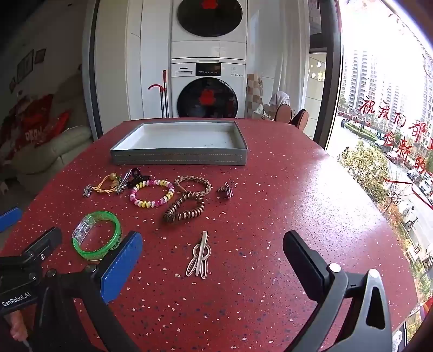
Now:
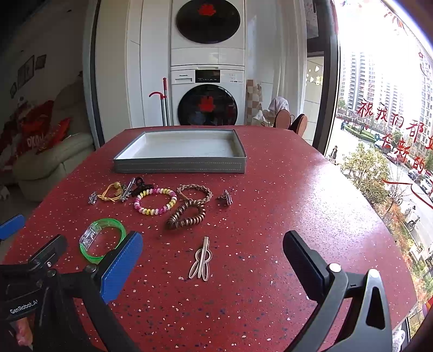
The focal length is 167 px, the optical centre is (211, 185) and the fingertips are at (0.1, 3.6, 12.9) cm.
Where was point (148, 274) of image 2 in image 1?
[143, 270]
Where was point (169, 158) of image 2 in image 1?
[167, 149]
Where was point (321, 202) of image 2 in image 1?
[324, 197]
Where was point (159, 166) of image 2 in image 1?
[157, 157]
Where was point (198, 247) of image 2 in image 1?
[196, 242]
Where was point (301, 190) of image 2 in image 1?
[303, 185]
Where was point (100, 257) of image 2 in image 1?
[93, 253]
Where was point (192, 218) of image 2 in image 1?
[190, 211]
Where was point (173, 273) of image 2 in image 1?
[169, 269]
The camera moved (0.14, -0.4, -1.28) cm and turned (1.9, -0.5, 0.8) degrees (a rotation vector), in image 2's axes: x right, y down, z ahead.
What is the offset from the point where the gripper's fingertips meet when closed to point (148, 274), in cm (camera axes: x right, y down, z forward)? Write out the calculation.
In image 1: (143, 270)
Lens distortion: too large to triangulate
Estimated depth ≈ 16.1 cm
Right of the camera ≈ -7.2 cm
Down from the camera ≈ 10.2 cm
From the fingertips = (right, down, depth) - fingertips = (-7.2, 10.2, 16.1) - (0.1, 3.6, 12.9) = (-7.3, 6.6, 3.2) cm
Would the fingertips close on that exact spot? no
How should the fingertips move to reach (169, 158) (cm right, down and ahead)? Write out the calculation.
In image 1: (167, 149)
Lens distortion: small
With the camera's turn undone = (167, 149) rotated by (-1.9, 0.5, -0.8) degrees = (168, 155)
Disparity in y = 155 - 158 = -3 px, too small to triangulate
Estimated depth ≈ 32.2 cm
Right of the camera ≈ -8.5 cm
Down from the camera ≈ -5.2 cm
From the fingertips = (right, down, depth) - fingertips = (-8.5, -5.2, 32.2) - (0.1, 3.6, 12.9) = (-8.6, -8.8, 19.3) cm
Would the fingertips close on that exact spot? no
